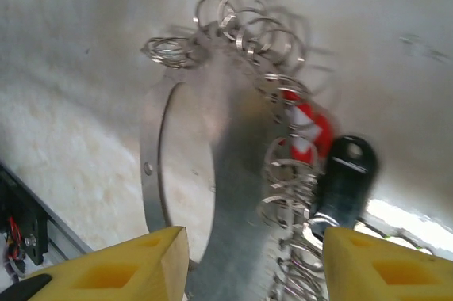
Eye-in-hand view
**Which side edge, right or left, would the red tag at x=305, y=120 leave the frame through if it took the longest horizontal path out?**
Left.

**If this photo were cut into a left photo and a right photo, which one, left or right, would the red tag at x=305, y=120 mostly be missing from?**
Left.

